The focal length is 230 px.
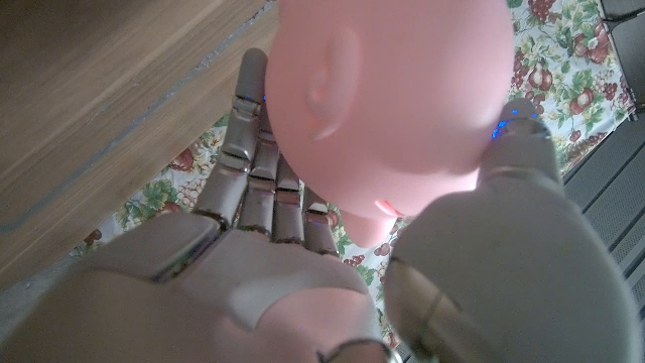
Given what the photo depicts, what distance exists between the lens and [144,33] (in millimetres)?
217

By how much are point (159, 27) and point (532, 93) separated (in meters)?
0.977

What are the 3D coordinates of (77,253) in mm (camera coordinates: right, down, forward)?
(-621, 147, 562)

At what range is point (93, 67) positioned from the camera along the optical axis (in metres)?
0.206

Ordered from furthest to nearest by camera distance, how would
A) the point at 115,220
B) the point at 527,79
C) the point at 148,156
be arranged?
the point at 527,79 > the point at 115,220 > the point at 148,156

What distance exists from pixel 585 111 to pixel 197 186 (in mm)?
1238

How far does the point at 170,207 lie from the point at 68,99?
42.0 centimetres

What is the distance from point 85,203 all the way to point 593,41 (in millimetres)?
1419

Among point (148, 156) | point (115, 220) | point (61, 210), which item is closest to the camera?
point (61, 210)

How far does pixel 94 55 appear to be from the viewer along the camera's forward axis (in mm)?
198

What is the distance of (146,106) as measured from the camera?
0.308 m

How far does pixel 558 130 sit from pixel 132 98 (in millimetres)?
1120

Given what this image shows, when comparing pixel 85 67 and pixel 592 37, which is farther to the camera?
pixel 592 37

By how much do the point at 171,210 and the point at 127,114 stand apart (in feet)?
1.161

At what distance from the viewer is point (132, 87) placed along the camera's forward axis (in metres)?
0.261

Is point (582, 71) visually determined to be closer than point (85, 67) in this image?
No

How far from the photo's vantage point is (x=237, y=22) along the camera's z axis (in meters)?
0.310

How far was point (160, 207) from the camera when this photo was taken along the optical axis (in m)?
0.579

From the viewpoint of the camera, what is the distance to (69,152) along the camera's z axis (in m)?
0.270

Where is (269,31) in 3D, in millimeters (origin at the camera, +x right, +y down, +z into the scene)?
(-101, -258, 399)

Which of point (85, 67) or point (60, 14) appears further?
point (85, 67)

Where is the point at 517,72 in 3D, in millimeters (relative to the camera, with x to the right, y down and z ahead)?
(601, -342, 710)

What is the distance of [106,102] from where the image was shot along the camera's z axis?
249mm
